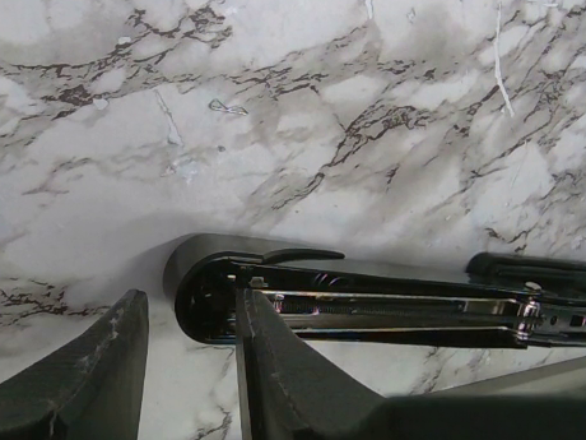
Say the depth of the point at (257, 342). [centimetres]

10.3 cm

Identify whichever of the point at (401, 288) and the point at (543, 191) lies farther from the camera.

the point at (543, 191)

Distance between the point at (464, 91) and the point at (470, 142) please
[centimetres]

2.0 cm

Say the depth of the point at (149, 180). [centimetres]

15.6 cm

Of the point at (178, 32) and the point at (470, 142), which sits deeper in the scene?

the point at (470, 142)

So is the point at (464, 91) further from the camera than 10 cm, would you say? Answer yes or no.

yes

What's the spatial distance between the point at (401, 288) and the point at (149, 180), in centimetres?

9.1 cm

